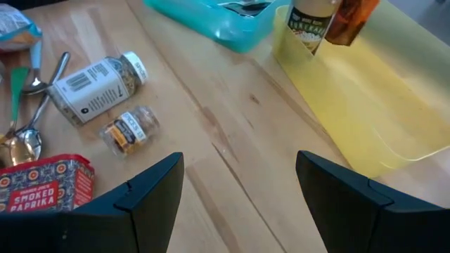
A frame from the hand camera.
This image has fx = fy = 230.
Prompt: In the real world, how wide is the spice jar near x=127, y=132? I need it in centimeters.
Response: About 3.7 centimeters

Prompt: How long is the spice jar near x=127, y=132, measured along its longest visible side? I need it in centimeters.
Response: About 5.6 centimeters

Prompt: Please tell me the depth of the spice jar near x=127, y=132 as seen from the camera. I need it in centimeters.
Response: About 23.3 centimeters

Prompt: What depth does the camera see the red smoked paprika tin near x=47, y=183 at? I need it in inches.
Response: About 7.6 inches

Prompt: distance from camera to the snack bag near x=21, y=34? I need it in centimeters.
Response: About 30.4 centimeters

